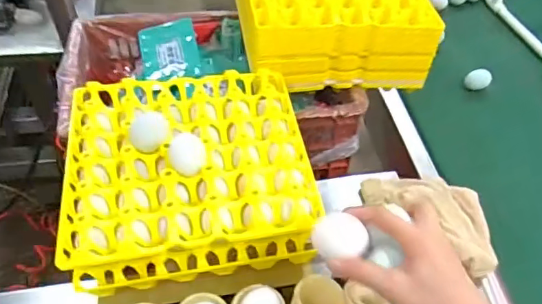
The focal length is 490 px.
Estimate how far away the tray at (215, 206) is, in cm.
62.3
